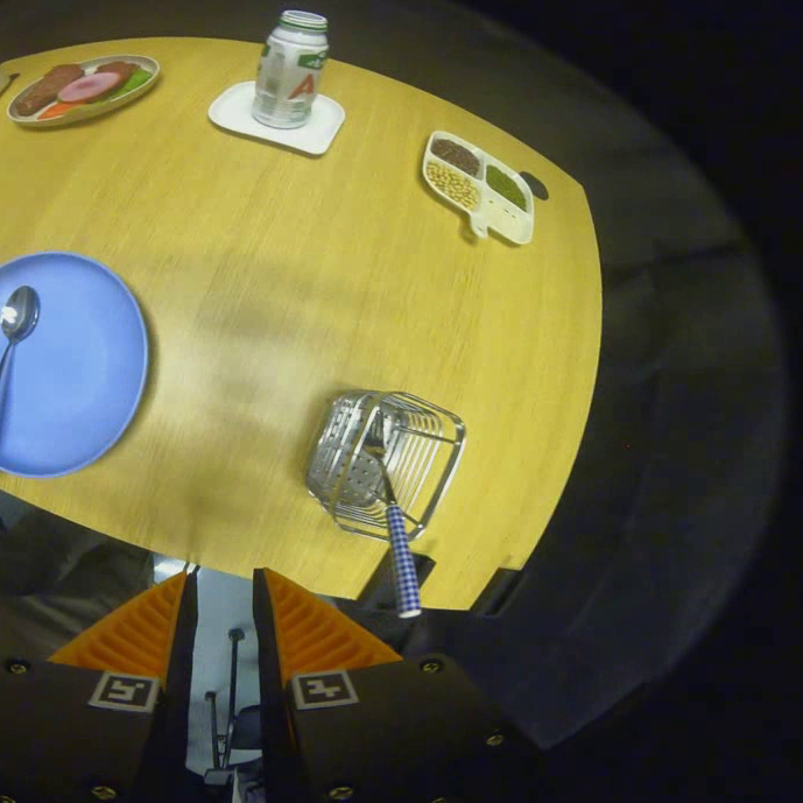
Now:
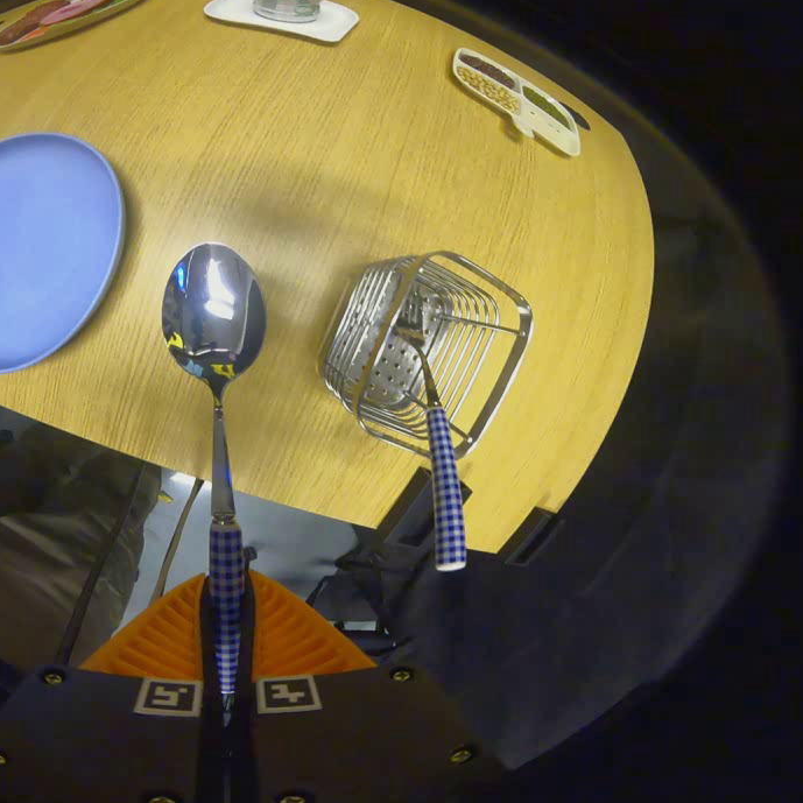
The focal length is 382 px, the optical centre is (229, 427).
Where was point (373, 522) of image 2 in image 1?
[353, 594]
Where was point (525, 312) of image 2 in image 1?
[460, 427]
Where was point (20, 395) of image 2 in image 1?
[49, 496]
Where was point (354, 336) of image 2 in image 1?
[330, 453]
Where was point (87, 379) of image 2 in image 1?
[112, 486]
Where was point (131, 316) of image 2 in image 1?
[149, 436]
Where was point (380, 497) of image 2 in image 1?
[357, 574]
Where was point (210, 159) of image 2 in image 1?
[214, 298]
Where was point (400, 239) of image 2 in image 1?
[366, 366]
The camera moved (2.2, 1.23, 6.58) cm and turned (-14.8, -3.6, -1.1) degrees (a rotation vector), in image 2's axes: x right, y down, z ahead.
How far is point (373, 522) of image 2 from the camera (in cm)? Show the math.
In image 1: (353, 594)
Lens distortion: too large to triangulate
Depth ≈ 31.9 cm
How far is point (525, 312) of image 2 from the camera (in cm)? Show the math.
In image 1: (460, 427)
Lens distortion: too large to triangulate
Depth ≈ 14.4 cm
